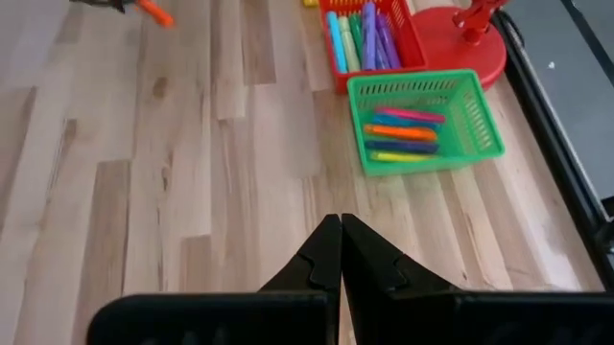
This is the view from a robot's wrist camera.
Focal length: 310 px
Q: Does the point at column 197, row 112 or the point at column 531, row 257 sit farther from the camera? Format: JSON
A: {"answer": "point at column 197, row 112"}
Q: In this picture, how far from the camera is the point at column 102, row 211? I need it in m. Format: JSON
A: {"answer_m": 0.341}
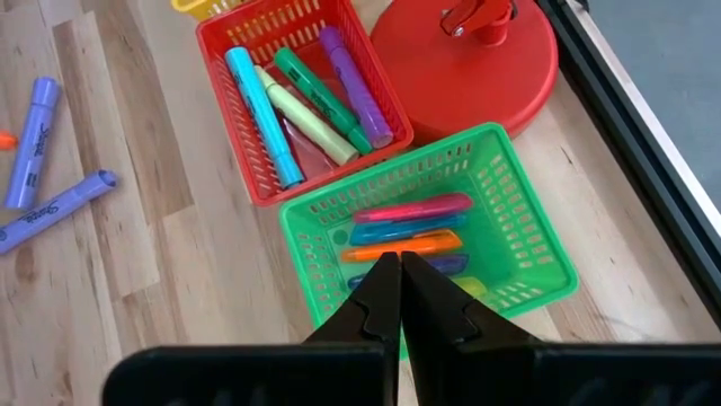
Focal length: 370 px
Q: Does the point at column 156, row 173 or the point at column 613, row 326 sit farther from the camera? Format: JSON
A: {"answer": "point at column 156, row 173"}
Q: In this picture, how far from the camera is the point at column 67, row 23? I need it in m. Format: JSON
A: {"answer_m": 0.353}
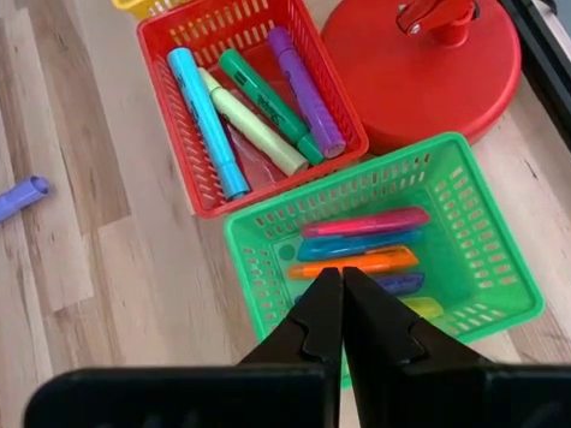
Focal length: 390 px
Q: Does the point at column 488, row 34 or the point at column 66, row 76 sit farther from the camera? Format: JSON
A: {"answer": "point at column 66, row 76"}
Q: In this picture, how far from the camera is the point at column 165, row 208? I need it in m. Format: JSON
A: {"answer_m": 0.305}
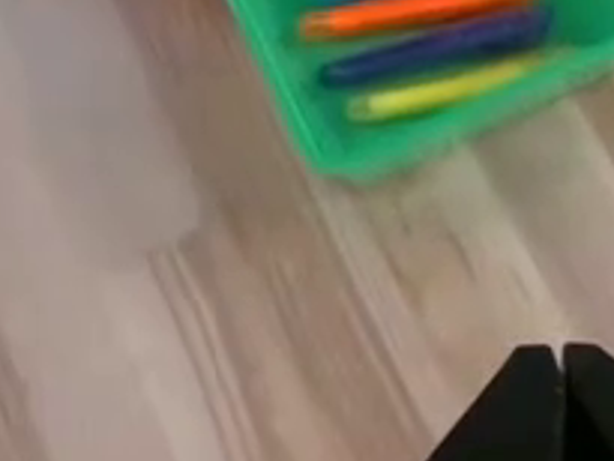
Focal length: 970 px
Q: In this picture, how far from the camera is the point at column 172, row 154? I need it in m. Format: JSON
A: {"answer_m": 0.354}
